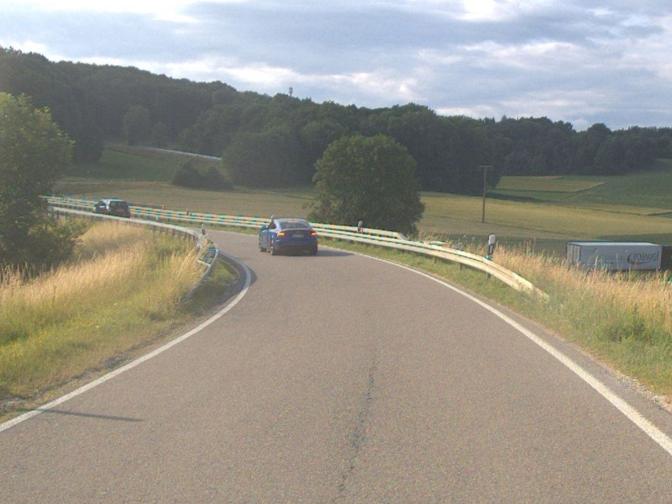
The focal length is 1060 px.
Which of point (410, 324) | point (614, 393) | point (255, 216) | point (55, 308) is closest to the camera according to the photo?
point (614, 393)

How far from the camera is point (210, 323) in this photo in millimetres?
17662

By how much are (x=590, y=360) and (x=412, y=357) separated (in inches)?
82.0

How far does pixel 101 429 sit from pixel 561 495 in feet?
12.9

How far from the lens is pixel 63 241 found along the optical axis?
47.6 meters

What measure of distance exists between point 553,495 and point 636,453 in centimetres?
133

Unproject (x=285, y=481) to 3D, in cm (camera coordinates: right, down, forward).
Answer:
(-31, 136, 668)

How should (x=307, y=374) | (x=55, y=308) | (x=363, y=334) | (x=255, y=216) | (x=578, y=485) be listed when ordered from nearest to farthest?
(x=578, y=485)
(x=307, y=374)
(x=363, y=334)
(x=55, y=308)
(x=255, y=216)

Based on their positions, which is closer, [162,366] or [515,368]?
[515,368]

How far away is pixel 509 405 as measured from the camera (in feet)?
29.4

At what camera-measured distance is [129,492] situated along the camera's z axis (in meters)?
6.37

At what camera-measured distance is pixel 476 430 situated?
7.93 meters

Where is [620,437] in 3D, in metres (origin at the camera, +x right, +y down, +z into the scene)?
(2.05, 1.28, 7.55)

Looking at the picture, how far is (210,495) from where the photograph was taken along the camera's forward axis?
625cm

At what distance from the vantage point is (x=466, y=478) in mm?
6456

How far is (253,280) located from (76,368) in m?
16.8

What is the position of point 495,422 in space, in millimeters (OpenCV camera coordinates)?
(1234, 1262, 8208)

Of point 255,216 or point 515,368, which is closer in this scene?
point 515,368

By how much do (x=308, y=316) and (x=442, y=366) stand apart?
6929 mm

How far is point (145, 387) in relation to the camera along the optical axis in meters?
10.5

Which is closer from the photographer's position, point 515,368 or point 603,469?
point 603,469

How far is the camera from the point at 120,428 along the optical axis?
8.56 metres

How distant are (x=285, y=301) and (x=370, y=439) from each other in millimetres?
14102
